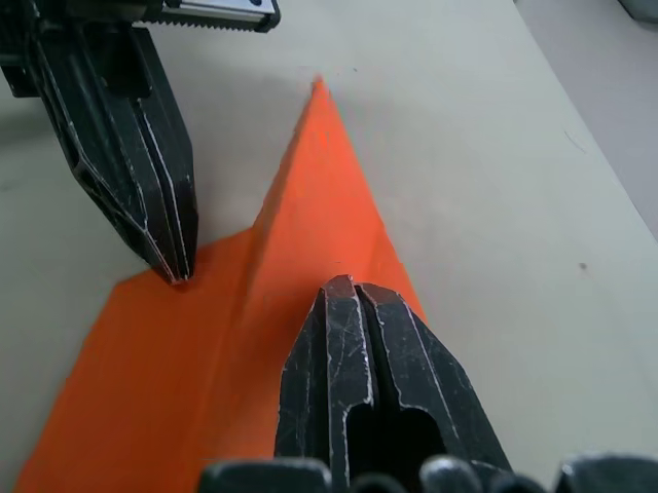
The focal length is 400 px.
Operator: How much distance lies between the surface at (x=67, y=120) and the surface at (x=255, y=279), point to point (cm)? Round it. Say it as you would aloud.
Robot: six centimetres
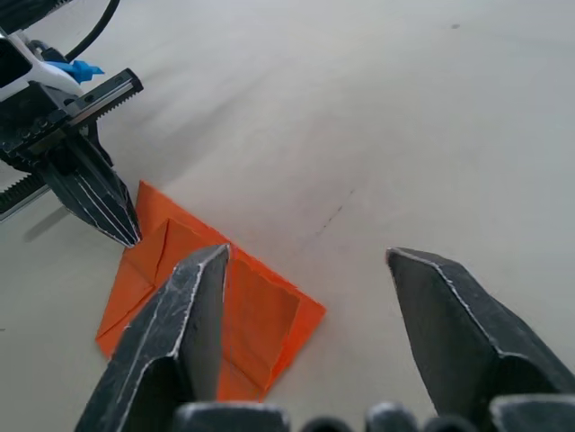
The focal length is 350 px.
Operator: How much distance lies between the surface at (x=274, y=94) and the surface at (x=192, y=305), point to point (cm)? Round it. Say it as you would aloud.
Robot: twenty-one centimetres
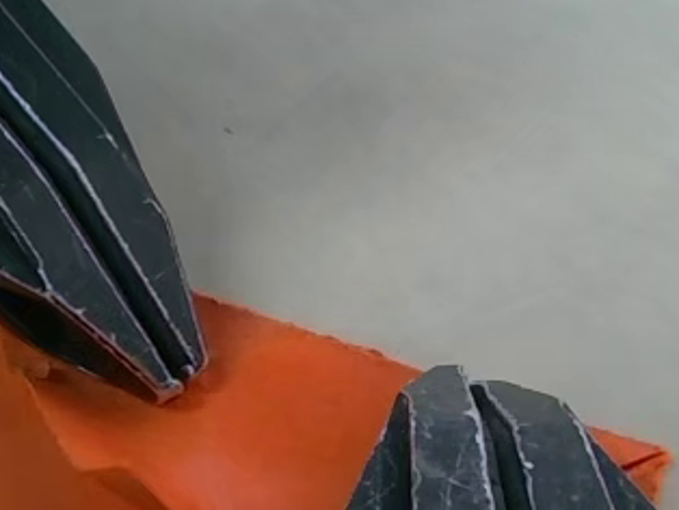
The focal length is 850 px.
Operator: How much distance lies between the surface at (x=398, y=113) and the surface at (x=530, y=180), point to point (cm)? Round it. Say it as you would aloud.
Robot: three centimetres
